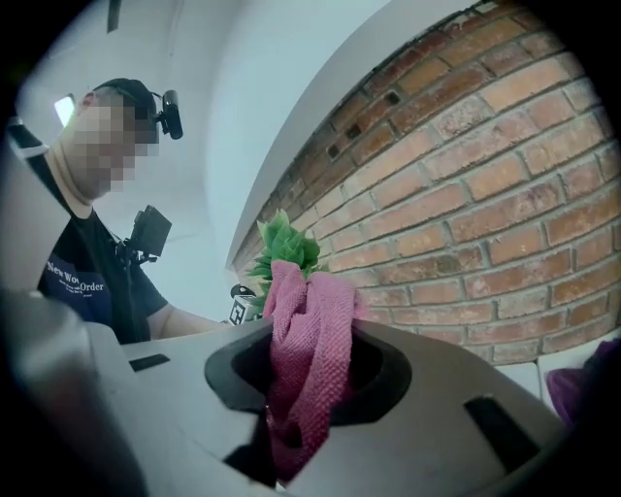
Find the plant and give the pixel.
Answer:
[286,248]

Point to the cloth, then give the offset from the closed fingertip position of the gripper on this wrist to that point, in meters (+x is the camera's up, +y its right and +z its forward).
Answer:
[306, 364], offset (-0.011, 0.005, -0.039)

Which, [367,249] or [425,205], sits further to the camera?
[367,249]

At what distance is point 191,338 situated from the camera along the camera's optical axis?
0.184ft

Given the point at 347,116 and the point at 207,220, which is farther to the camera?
the point at 207,220

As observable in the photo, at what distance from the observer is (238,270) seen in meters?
1.937

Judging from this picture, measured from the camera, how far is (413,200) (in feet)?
0.821

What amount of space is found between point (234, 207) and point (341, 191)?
612 mm

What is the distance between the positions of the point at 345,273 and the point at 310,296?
0.369 m

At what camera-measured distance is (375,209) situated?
32.0cm

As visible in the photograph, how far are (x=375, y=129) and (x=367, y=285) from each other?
0.393 metres

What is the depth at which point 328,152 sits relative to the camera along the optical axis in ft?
1.218

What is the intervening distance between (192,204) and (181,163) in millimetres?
744

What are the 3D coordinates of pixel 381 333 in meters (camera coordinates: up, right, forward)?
(-0.046, 0.039, 0.067)

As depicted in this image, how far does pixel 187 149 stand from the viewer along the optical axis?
154.2 cm

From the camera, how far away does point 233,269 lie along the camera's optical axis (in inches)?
89.98

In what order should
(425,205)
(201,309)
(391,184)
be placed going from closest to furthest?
(425,205)
(391,184)
(201,309)

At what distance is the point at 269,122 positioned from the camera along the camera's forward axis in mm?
312

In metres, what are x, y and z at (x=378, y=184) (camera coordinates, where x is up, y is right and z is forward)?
(0.140, 0.157, 0.298)
